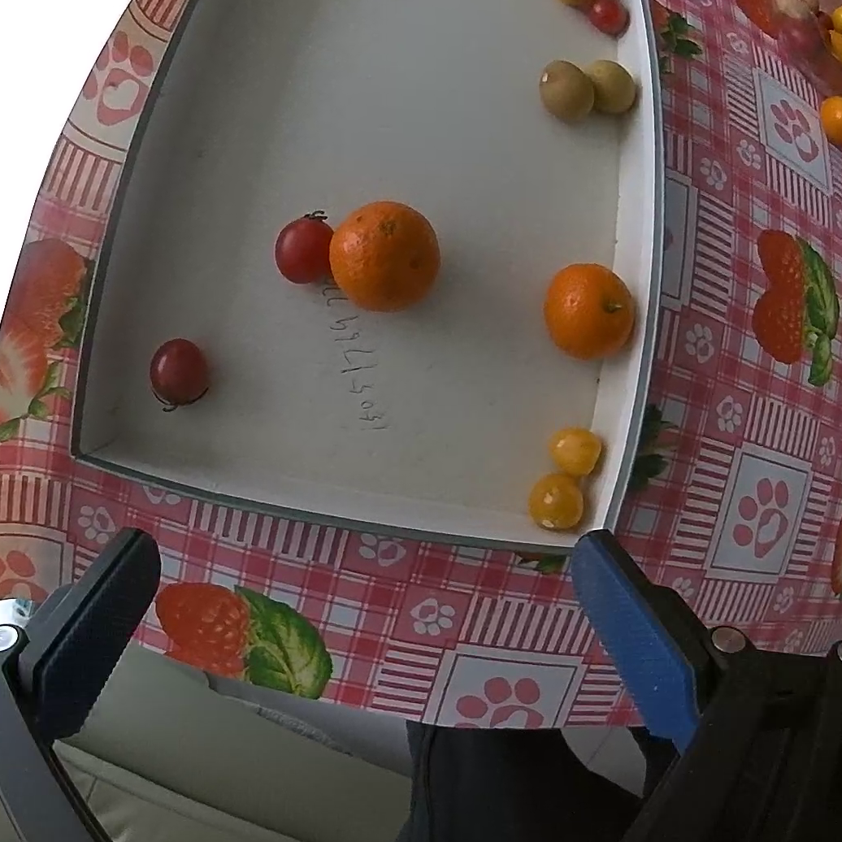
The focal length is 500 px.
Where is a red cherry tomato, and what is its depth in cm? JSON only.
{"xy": [303, 241], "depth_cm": 18.1}
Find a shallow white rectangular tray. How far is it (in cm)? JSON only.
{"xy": [358, 50], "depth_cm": 19.9}
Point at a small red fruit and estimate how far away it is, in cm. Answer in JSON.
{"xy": [605, 10], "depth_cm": 18.7}
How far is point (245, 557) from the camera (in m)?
0.21
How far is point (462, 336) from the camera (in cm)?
20.4
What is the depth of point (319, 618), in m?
0.21
